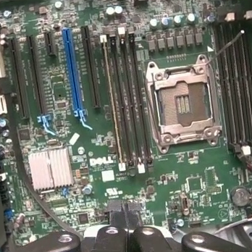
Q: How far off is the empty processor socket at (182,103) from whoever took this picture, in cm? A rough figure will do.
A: It's 32 cm away.
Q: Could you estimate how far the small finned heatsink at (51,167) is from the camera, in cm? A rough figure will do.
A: Looks like 32 cm.
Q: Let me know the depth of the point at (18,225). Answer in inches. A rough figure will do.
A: 13 in.
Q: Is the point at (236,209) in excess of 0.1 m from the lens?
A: yep
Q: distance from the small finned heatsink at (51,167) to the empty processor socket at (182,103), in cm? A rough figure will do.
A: It comes to 16 cm.
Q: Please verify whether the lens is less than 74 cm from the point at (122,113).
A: yep
